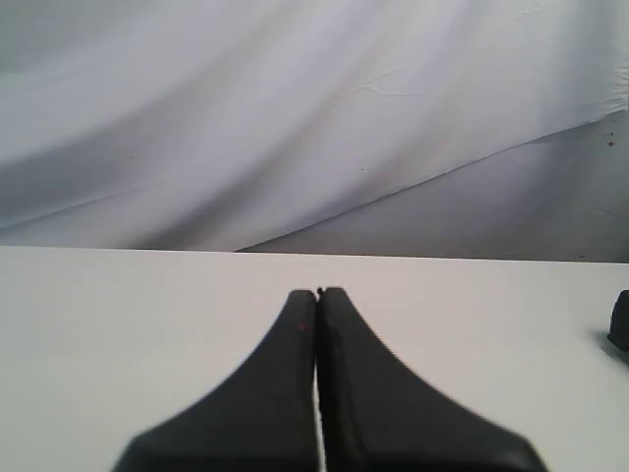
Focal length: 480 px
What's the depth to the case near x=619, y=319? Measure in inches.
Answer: roughly 18.9 in
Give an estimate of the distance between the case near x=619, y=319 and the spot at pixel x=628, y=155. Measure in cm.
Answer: roughly 61.5 cm
